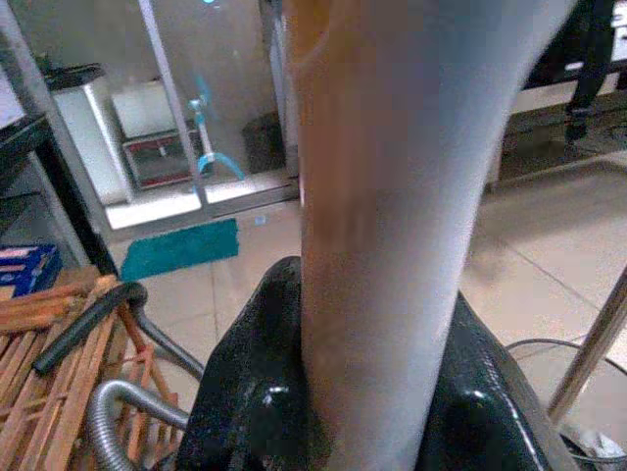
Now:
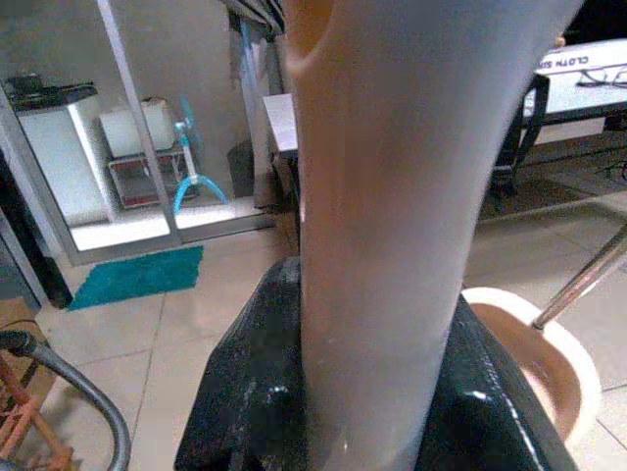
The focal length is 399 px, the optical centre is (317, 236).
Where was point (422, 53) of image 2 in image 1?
on the gripper
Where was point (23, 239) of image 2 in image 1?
[73, 215]
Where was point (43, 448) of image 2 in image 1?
hidden
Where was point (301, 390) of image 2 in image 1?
on the gripper
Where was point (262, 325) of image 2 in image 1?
on the gripper
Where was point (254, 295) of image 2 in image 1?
on the gripper
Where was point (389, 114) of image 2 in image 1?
on the gripper
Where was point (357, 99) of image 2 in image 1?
on the gripper
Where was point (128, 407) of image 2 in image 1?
hidden
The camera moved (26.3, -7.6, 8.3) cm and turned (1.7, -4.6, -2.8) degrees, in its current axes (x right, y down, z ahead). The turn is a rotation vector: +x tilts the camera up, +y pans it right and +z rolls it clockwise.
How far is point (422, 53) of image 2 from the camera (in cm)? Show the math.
Same point in image 1: it moves with the camera, so can't triangulate
Estimated depth ≈ 4.7 cm
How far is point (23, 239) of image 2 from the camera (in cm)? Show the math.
Same point in image 1: (73, 215)
Lens distortion: small
With the camera's turn undone = (73, 215) rotated by (-1.7, 4.6, 2.8) degrees = (116, 217)
Parallax in x = 116 − 23 = 93 px
Pixels from centre = 116 − 317 = -201 px
Depth = (focal length × move right − pixels from centre × move ahead) / parallax = (399 × 26.3 − (-201) × 8.3) / 93 = (10493.7 − (-1668.3)) / 93 = 12162 / 93 = 130.8 cm
